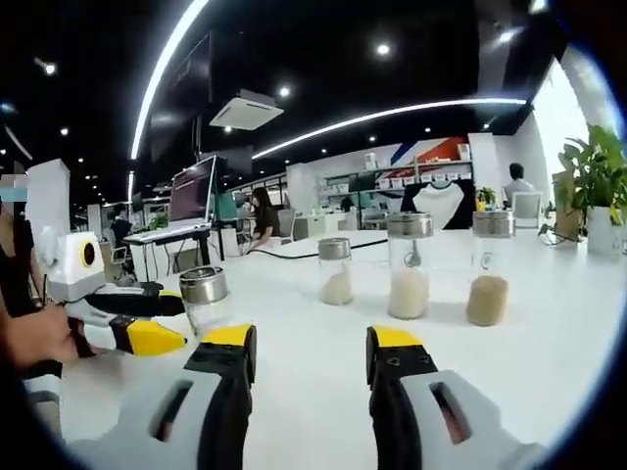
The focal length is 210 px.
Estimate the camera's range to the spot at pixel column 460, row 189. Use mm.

Approx. 846 millimetres

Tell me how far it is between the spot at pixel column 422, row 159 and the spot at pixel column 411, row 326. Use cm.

Approx. 527.9 centimetres

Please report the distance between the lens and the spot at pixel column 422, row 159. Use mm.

Approx. 4334 millimetres

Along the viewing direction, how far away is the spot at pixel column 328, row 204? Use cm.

Approx. 589.6 centimetres

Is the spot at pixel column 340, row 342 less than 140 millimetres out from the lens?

No

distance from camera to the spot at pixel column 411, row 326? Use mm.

Approx. 197 millimetres

